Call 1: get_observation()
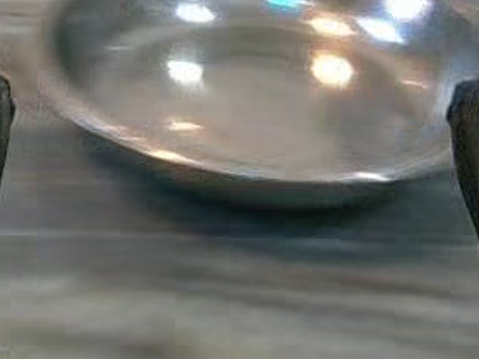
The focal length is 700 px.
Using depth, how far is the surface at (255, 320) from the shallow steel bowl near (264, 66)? Around 11.5 cm.
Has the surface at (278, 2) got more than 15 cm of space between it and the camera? yep
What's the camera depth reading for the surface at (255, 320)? It's about 17.1 cm away.
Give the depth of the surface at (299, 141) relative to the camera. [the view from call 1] The surface at (299, 141) sits about 22.6 cm away.
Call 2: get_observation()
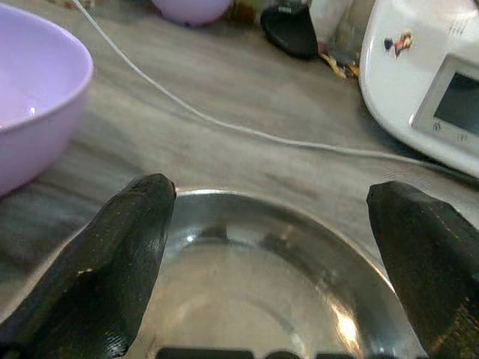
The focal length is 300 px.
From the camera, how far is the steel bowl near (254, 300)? It's roughly 13.9 cm from the lens.
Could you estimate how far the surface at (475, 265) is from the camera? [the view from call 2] 5.9 cm from the camera.
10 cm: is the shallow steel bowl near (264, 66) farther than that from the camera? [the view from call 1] yep
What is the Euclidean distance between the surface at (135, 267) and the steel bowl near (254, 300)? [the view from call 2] Around 8.5 cm.
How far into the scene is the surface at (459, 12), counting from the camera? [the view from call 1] About 24.6 cm.
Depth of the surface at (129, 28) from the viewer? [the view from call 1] 25.0 cm, roughly.
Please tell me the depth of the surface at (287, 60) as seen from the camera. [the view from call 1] Roughly 26.0 cm.
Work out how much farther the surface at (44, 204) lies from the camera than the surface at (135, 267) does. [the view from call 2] Roughly 8.1 cm farther from the camera.
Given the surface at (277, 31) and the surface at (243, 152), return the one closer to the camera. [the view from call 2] That would be the surface at (243, 152).
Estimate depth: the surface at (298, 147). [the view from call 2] Somewhere near 26.4 cm.
